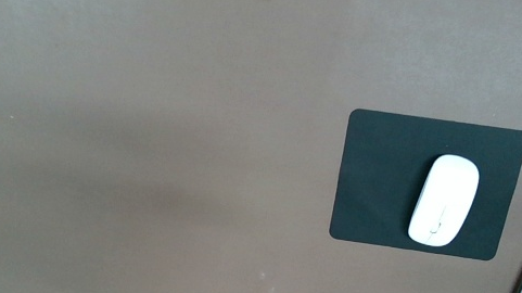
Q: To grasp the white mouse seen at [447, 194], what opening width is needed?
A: I'd estimate 58 millimetres.
